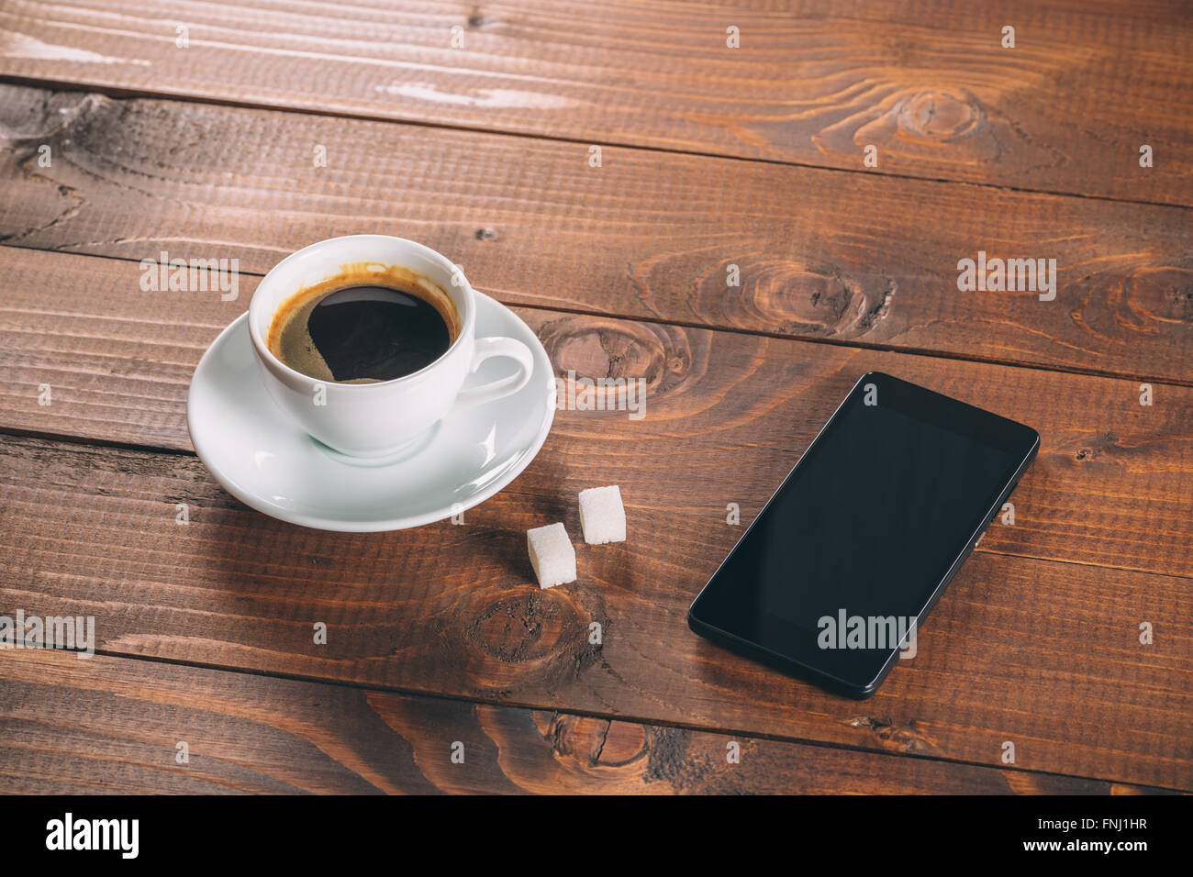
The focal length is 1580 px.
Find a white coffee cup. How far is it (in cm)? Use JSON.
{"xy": [382, 400], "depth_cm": 56.0}
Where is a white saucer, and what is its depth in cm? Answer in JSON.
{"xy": [365, 486], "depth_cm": 58.8}
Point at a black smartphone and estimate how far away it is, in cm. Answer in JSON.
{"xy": [864, 534], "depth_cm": 58.7}
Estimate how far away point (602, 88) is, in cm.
75.0
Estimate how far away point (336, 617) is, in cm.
58.2
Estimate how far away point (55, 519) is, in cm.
60.2
